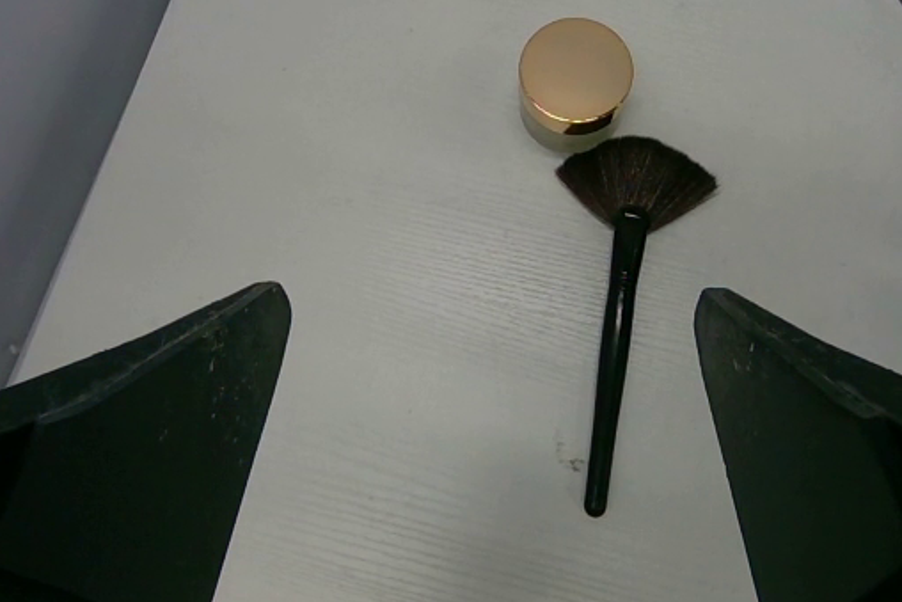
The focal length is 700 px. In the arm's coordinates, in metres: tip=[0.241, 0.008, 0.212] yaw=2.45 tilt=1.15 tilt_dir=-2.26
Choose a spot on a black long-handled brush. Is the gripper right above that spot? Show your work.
Black long-handled brush: at (636, 183)
Going straight down, the gripper lands at: (509, 361)
Gap right in the picture ≈ 0.064 m
Gap up in the picture ≈ 0.088 m
Picture right, in the arm's axes = (cos(yaw), sin(yaw)) = (cos(2.45), sin(2.45)) = (-0.770, 0.638)
Picture up, in the arm's axes = (-sin(yaw), cos(yaw)) = (-0.638, -0.770)
Move = gap right · picture right + gap up · picture up = 0.064 · (-0.770, 0.638) + 0.088 · (-0.638, -0.770) = (-0.105, -0.027) m
Target = tip + move = (0.241, 0.008) + (-0.105, -0.027) = (0.136, -0.019) m
Length of the move = √((-0.105)² + (-0.027)²) = 0.108 m
Lined up (within 0.02 m)? 0.108 ≥ 0.02, so no
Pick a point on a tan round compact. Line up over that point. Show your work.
Tan round compact: at (577, 66)
Going straight down, the gripper lands at: (509, 361)
Gap right in the picture ≈ 0.033 m
Gap up in the picture ≈ 0.135 m
Picture right, in the arm's axes = (cos(yaw), sin(yaw)) = (cos(2.45), sin(2.45)) = (-0.770, 0.638)
Picture up, in the arm's axes = (-sin(yaw), cos(yaw)) = (-0.638, -0.770)
Move = gap right · picture right + gap up · picture up = 0.033 · (-0.770, 0.638) + 0.135 · (-0.638, -0.770) = (-0.112, -0.083) m
Target = tip + move = (0.241, 0.008) + (-0.112, -0.083) = (0.129, -0.075) m
Length of the move = √((-0.112)² + (-0.083)²) = 0.139 m
Already lined up (within 0.02 m)? 0.139 ≥ 0.02, so no
